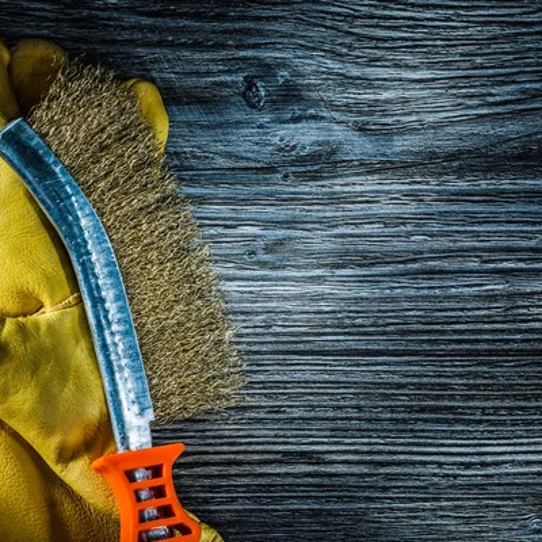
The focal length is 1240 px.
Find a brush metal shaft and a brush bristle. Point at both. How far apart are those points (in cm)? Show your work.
Brush metal shaft: at (88, 279), depth ~ 50.4 cm
Brush bristle: at (145, 239), depth ~ 52.2 cm
Difference in the image plane ~ 2.8 cm
Depth difference = 52.2 - 50.4 = 1.8 cm
Total distance = sqrt(difference in the image plane**2 + depth difference**2) = sqrt(2.8**2 + 1.8**2) = 3.3 cm
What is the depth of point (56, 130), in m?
0.512
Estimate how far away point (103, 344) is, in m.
0.503
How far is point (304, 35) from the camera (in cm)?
56.1
